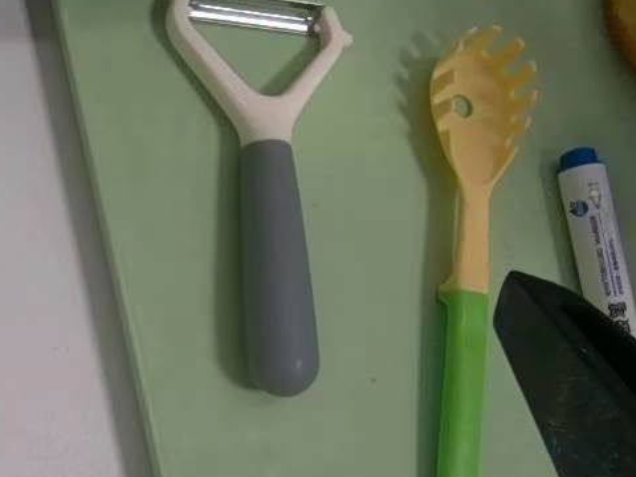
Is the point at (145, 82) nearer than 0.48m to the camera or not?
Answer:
yes
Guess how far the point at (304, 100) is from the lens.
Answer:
The distance from the camera to the point at (304, 100) is 0.31m.
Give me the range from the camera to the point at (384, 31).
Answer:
From the look of it, the point at (384, 31) is 0.35m from the camera.
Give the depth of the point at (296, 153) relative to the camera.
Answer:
The point at (296, 153) appears at a camera distance of 0.32m.
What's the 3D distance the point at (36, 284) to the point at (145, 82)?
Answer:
The distance from the point at (36, 284) to the point at (145, 82) is 0.08m.
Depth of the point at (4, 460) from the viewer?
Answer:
Measured from the camera, the point at (4, 460) is 0.25m away.
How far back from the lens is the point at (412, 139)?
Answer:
The point at (412, 139) has a depth from the camera of 0.34m.
